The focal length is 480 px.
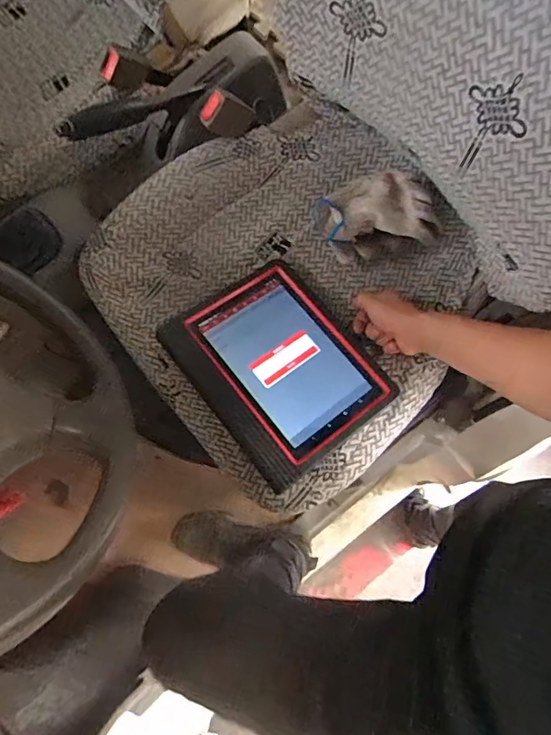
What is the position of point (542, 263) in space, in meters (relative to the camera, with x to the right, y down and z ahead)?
(0.273, -0.106, 0.496)

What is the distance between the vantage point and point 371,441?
0.643 metres

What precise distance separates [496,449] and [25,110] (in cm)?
91.4

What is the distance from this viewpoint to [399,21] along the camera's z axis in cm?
49.2

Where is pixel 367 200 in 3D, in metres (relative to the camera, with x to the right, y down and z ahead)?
(0.122, -0.221, 0.642)

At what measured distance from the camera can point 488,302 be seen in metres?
0.653

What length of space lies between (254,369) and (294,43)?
41.0 cm

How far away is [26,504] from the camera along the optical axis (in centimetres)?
35.7

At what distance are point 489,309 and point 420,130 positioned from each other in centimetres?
24.9

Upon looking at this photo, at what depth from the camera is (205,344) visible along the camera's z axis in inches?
24.88

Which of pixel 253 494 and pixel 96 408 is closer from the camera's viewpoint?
pixel 96 408

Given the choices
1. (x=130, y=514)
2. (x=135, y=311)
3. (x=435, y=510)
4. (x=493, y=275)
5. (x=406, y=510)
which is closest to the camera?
(x=493, y=275)

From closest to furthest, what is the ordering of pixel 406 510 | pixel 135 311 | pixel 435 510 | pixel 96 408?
pixel 96 408 → pixel 135 311 → pixel 435 510 → pixel 406 510

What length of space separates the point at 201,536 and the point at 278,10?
0.792m

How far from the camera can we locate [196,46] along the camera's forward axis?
0.758 meters

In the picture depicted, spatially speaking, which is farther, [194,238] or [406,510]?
[406,510]

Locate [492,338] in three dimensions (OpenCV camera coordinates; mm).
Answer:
(236, -32, 527)

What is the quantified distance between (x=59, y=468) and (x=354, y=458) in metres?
0.374

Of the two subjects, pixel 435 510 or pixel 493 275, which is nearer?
pixel 493 275

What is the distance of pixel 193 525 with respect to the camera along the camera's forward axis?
876 mm

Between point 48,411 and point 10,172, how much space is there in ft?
1.606

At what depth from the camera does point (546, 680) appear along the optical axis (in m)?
0.425

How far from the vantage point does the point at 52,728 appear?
2.223 ft
